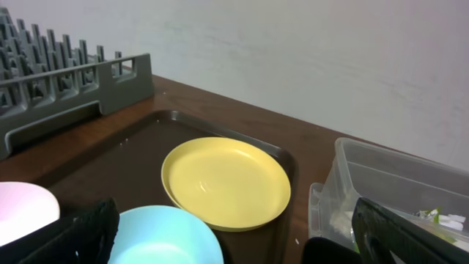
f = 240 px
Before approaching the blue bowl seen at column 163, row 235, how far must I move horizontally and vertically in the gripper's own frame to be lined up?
Left by 2.8 inches, down by 5.0 inches
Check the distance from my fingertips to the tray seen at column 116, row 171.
Approx. 11.4 inches
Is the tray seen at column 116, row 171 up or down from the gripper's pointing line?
Down
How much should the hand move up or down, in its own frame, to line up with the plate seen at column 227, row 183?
Down by 5.7 inches
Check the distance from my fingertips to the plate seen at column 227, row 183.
Approx. 10.2 inches
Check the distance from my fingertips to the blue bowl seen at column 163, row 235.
Approx. 7.1 inches
